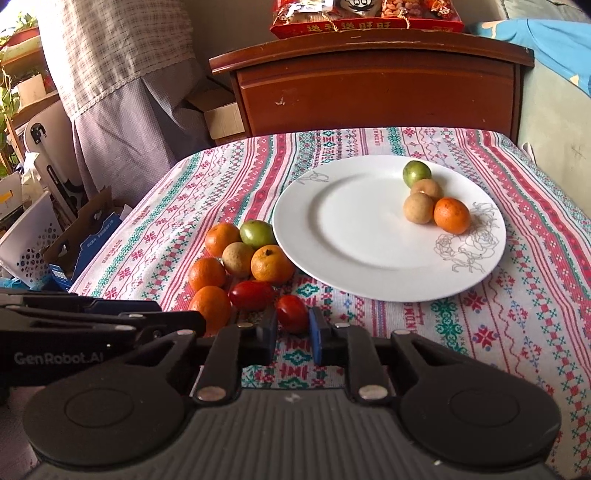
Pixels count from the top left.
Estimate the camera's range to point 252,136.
About 43.3 cm
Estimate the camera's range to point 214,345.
About 8.0 cm
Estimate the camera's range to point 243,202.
About 29.7 cm
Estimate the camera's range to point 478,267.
About 15.7 cm
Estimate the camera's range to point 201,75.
About 58.6 cm
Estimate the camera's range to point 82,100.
About 41.6 cm
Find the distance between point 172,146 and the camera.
About 54.2 cm
